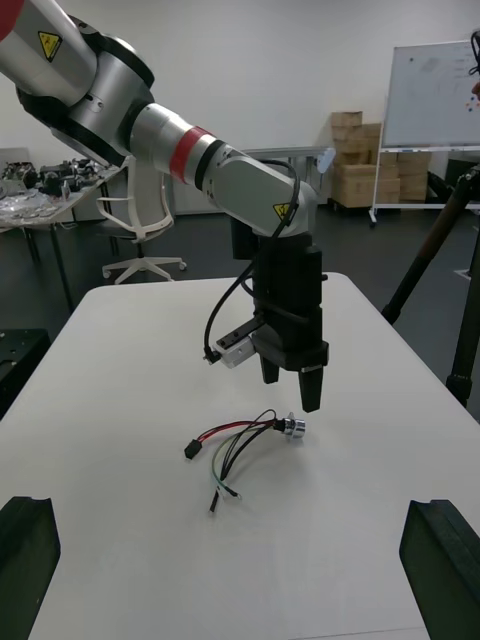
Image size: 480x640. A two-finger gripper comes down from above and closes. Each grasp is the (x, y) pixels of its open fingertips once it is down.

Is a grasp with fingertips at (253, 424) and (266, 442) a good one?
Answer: Yes

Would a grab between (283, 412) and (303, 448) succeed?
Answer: Yes

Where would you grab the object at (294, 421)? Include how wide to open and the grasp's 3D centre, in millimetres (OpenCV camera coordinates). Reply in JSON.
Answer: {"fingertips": [[245, 433], [308, 432]], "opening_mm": 90, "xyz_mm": [60, 160, 560]}

